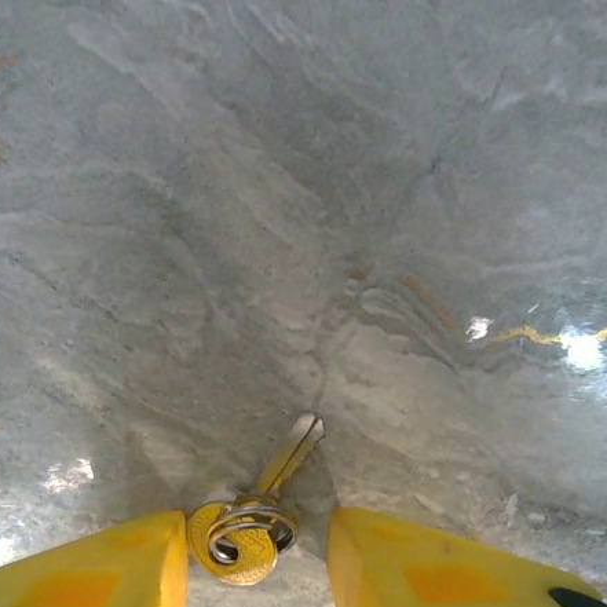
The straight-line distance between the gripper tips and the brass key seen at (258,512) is 0.4 inches.
